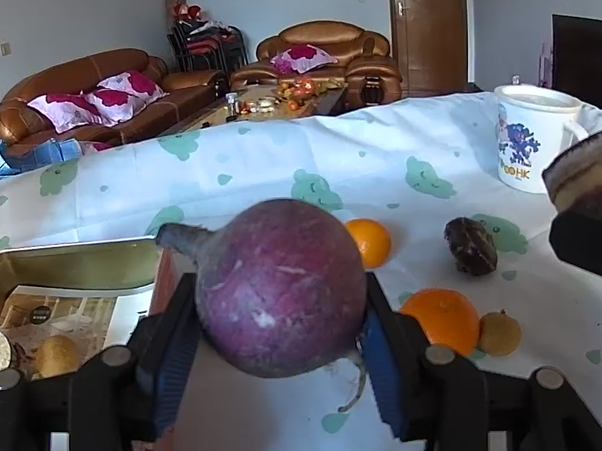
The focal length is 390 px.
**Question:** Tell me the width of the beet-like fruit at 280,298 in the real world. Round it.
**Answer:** 4cm.

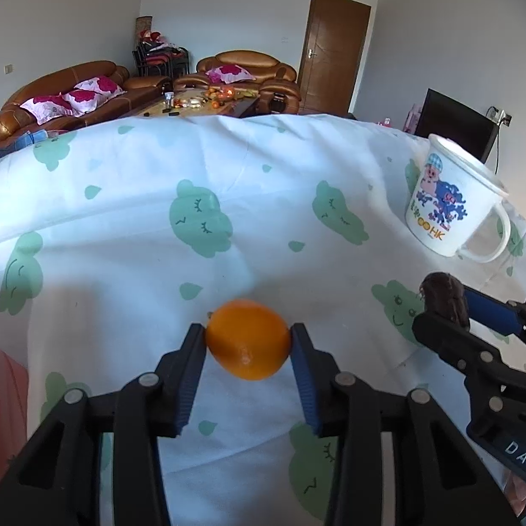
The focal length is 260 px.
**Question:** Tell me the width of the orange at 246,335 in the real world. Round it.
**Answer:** 4cm.

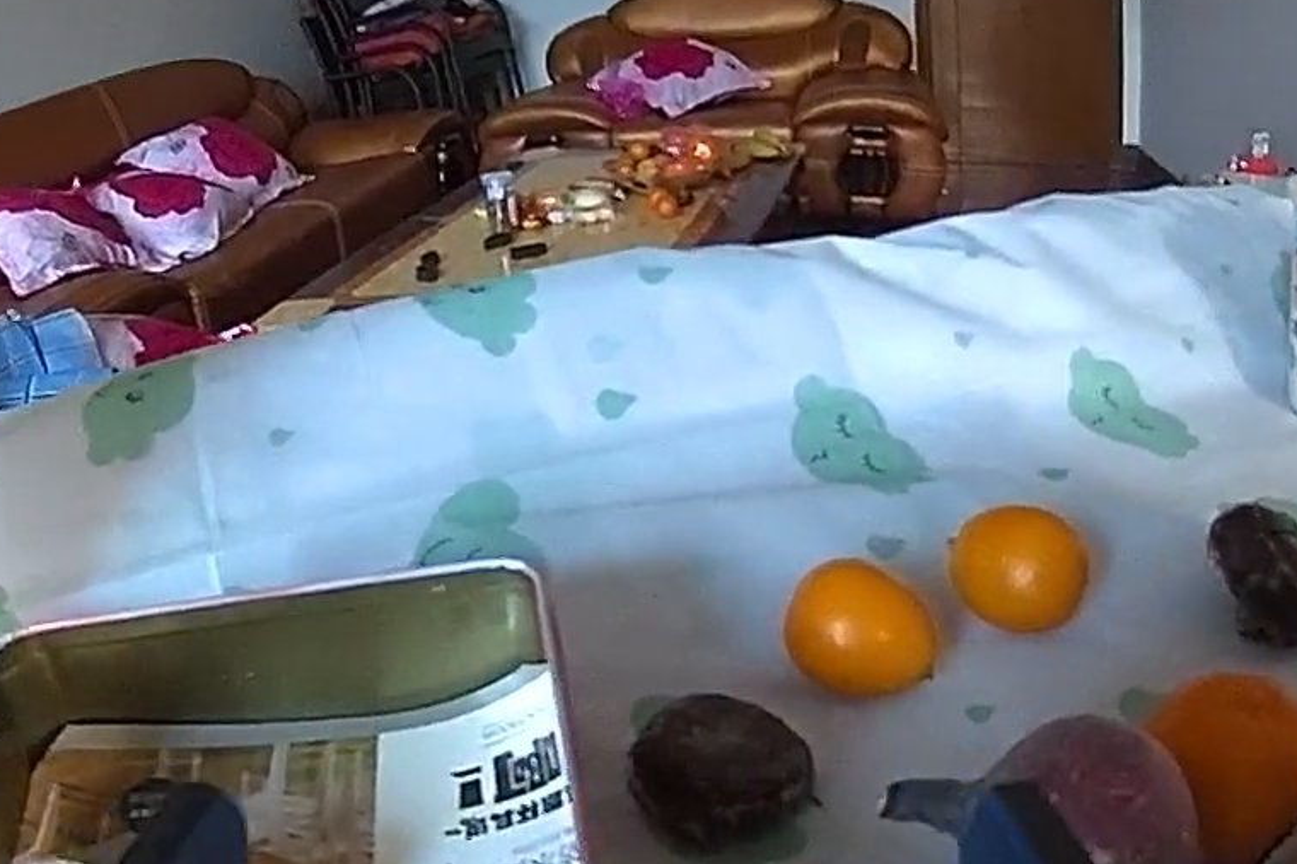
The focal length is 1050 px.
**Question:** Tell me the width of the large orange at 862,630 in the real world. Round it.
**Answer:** 4cm.

